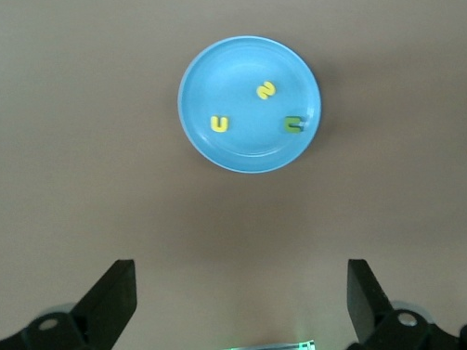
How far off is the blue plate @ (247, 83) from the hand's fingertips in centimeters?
36.9
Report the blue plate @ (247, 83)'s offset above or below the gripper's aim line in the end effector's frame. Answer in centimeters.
up: 10.0
